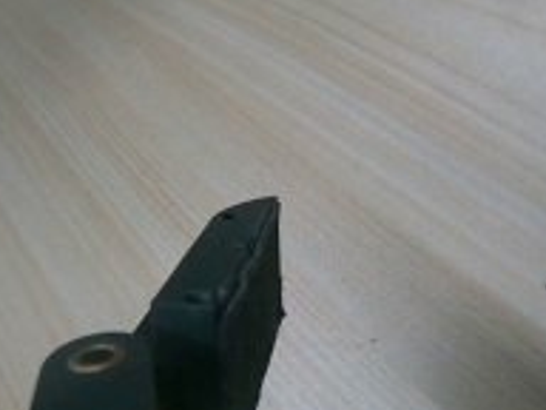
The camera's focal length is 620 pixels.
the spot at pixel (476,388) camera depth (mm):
125
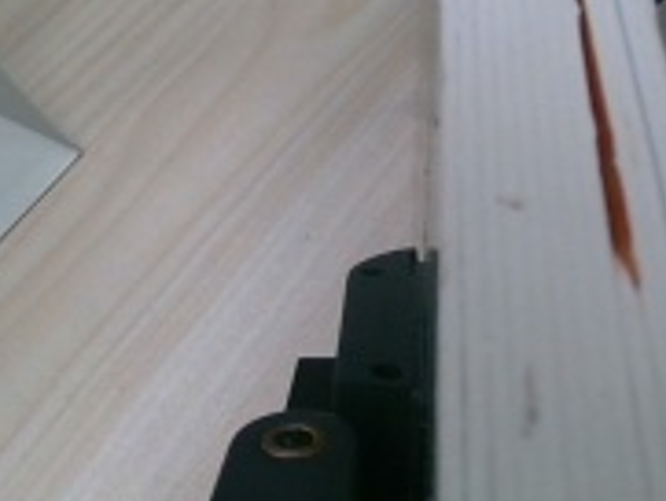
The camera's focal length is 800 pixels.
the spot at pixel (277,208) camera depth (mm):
216
